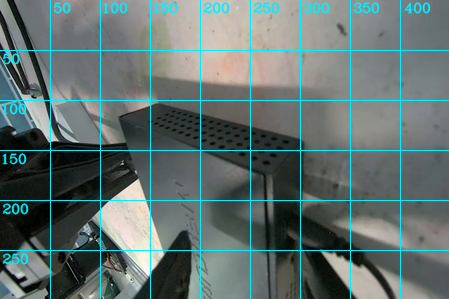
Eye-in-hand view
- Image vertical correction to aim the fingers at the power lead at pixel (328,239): Up
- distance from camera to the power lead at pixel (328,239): 76 millimetres
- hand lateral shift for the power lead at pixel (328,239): 33 millimetres right
